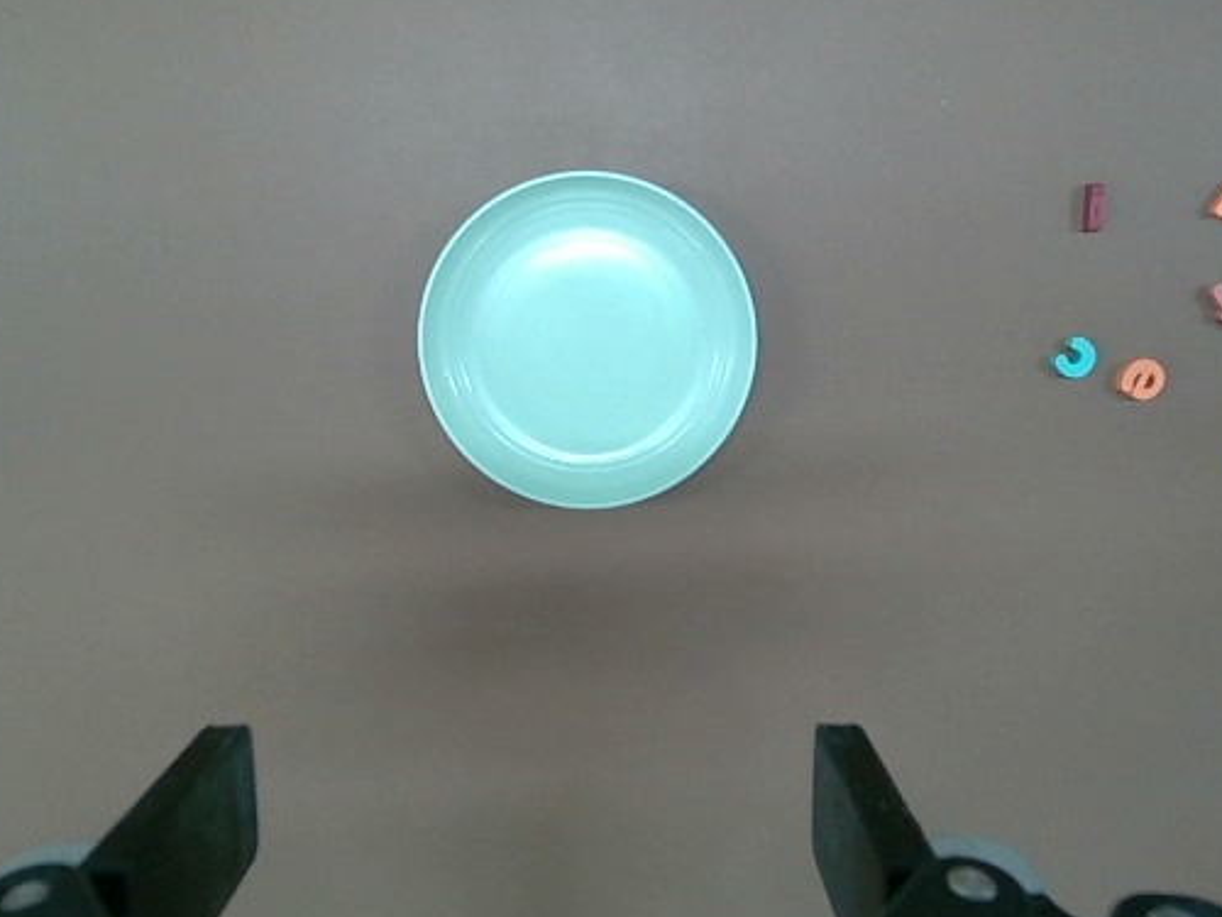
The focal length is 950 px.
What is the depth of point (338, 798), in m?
0.615
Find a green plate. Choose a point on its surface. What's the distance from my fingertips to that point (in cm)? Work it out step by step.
Where the fingertips would meet: pixel (537, 745), depth ≈ 16.4 cm
Green plate: pixel (585, 309), depth ≈ 57.0 cm
Forward = object depth - fingertip depth = 57.0 - 16.4 = 40.6 cm
Right of the fingertips ≈ 0.4 cm
Down from the fingertips ≈ -10.9 cm
Total distance = √(forward² + right² + down²) = √(40.6² + 0.4² + (-10.9)²) = 42.0 cm
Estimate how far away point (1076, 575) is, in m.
0.598
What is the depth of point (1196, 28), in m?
0.556
